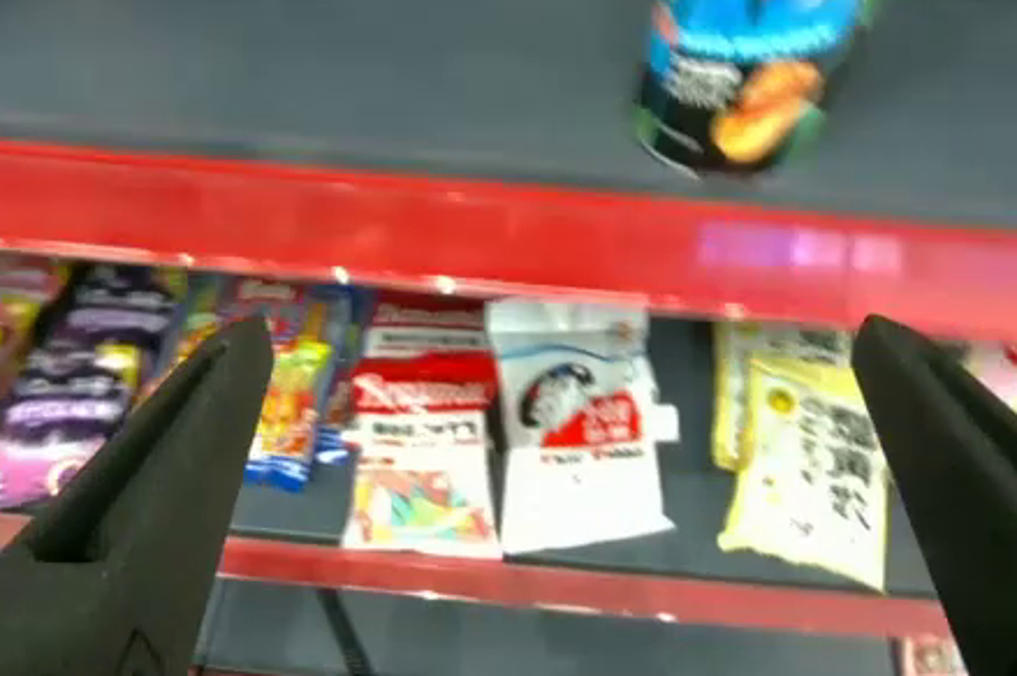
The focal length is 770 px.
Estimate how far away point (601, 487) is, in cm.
62.7
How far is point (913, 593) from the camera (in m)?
0.623
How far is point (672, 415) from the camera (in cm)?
65.7
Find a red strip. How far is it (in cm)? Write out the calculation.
Location: (422, 232)
Endpoints: (497, 293), (507, 184)
Size in pixels = √((507 − 497)² + (293 − 184)²) = 109 px
Physical size ≈ 3.9 cm
Distance = focal length × physical size / size in pixels = 770 × 3.9 / 109 = 27.6 cm
